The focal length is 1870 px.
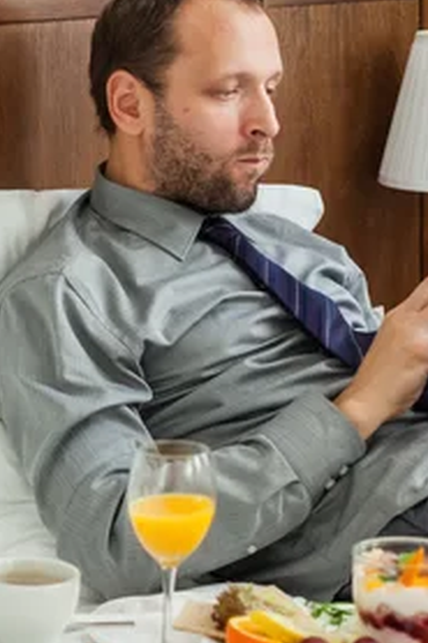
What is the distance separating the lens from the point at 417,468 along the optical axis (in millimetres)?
2122

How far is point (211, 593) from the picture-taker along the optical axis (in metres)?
2.02

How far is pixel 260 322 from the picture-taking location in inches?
90.8

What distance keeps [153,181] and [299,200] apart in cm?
40

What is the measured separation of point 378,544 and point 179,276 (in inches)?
28.3

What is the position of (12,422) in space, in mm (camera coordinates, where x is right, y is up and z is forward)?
(-224, -112, 2084)

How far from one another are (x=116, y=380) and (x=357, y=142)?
40.2 inches

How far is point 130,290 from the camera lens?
7.32 feet

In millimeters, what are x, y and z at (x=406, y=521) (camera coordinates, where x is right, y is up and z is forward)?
(220, -229, 2142)

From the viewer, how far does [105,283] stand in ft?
7.24

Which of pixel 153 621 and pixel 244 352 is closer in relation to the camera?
pixel 153 621

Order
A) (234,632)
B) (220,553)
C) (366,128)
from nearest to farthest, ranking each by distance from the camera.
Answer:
(234,632) → (220,553) → (366,128)

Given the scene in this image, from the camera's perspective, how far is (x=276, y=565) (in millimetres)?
2136

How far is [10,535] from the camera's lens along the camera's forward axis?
2.07 meters

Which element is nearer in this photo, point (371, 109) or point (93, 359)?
point (93, 359)

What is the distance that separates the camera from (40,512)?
81.1 inches

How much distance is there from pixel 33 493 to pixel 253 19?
0.68 metres

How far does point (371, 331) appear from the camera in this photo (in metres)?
2.45

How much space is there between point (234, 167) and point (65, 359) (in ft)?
1.32

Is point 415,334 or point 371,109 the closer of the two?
point 415,334

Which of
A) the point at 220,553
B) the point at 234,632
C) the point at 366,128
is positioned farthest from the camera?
the point at 366,128

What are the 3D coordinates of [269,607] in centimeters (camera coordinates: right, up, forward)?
(5, -26, 170)

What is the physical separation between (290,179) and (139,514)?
1314 millimetres
